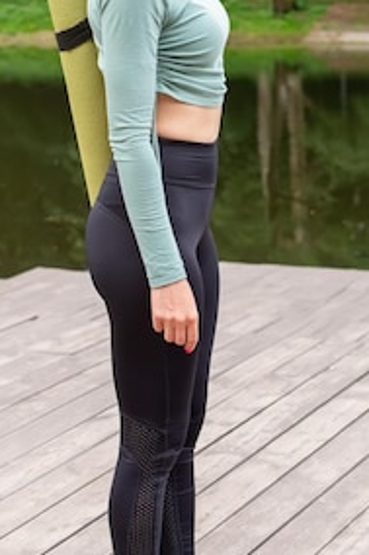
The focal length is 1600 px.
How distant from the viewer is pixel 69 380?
5.02 meters

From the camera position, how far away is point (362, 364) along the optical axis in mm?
5146

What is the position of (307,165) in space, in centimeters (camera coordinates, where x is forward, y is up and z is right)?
(1428, 100, 110)

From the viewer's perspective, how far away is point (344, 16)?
2914 centimetres

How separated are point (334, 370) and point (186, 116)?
2.43 metres

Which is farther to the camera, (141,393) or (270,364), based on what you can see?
(270,364)

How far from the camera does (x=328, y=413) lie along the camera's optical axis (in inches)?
181

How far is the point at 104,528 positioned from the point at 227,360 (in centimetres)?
162

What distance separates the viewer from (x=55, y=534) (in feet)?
12.1

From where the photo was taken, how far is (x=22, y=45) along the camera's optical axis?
3002 centimetres

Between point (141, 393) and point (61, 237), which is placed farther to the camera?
point (61, 237)

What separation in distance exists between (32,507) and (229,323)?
2.08 m

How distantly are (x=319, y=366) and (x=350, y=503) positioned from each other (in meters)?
1.31

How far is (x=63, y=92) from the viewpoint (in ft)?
69.6

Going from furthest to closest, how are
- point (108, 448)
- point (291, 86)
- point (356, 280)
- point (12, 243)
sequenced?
point (291, 86), point (12, 243), point (356, 280), point (108, 448)

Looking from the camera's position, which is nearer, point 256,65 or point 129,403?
point 129,403

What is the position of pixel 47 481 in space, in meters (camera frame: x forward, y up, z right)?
(4.06, -0.51, -0.34)

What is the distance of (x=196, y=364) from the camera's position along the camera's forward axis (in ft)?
9.46

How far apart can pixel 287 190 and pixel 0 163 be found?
319cm

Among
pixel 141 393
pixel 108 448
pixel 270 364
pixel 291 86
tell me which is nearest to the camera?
pixel 141 393

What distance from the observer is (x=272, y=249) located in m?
10.3

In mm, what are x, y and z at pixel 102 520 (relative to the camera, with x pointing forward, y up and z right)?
(3784, -566, -191)

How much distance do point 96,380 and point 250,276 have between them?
190cm
